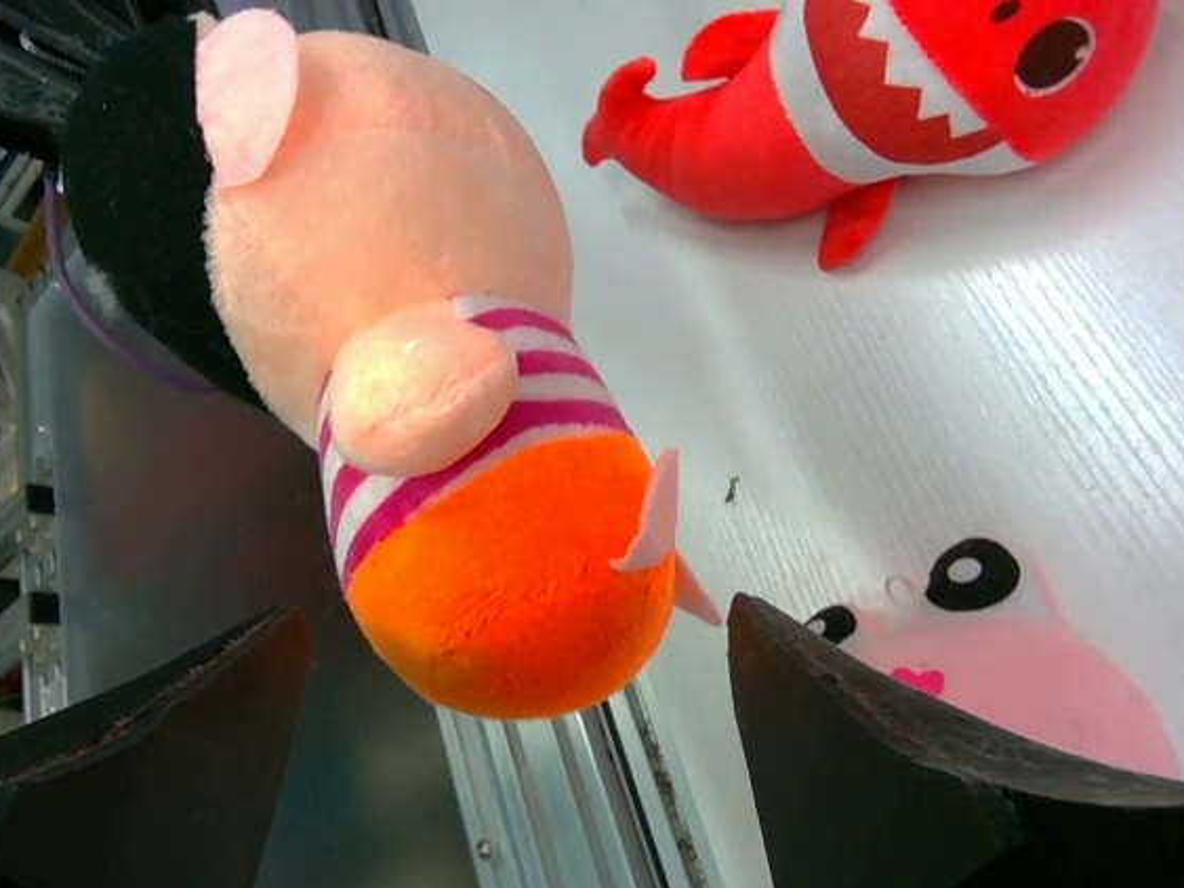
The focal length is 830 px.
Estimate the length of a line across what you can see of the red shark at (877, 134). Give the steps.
Real size: about 20.0 cm
Edges: (583, 134), (1084, 134)
Size in pixels = 1084 - 583 = 501 px
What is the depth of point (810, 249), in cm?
36.9
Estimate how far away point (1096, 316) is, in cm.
29.7
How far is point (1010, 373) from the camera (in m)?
0.311
